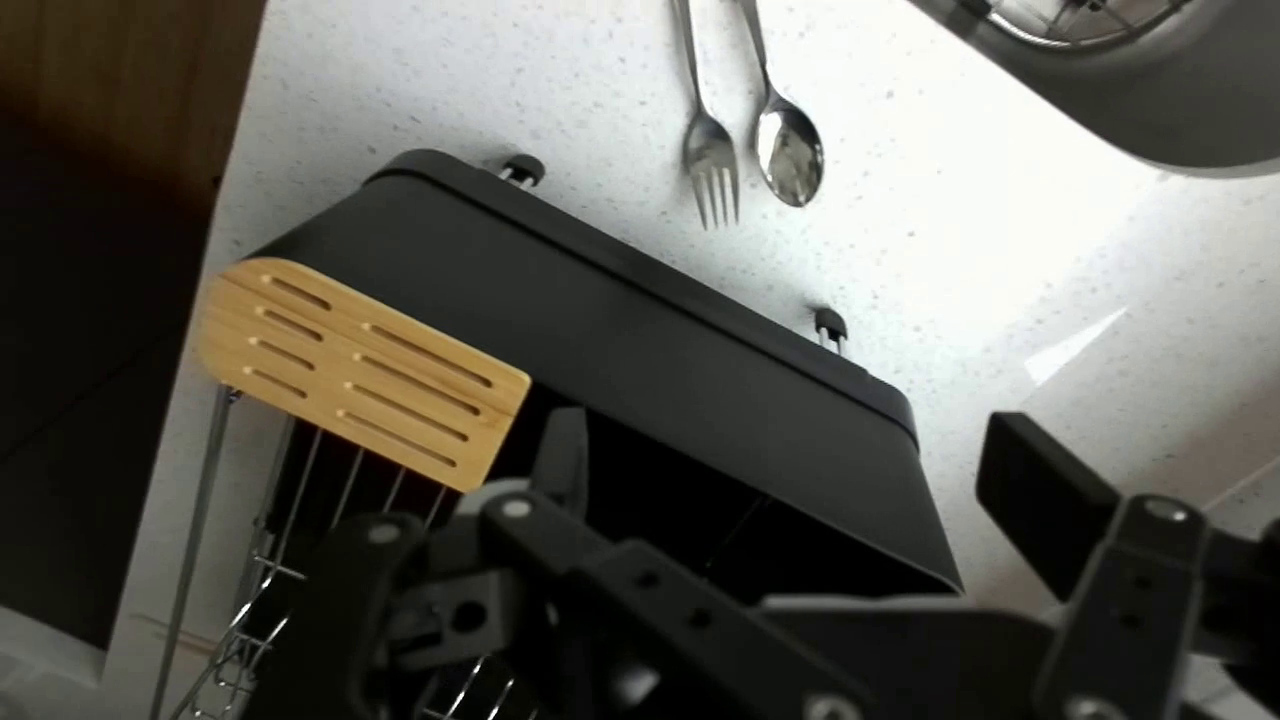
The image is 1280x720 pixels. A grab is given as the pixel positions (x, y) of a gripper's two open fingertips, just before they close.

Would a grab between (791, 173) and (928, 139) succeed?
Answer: No

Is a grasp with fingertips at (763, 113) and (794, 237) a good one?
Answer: No

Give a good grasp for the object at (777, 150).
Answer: [[740, 170], [843, 142]]

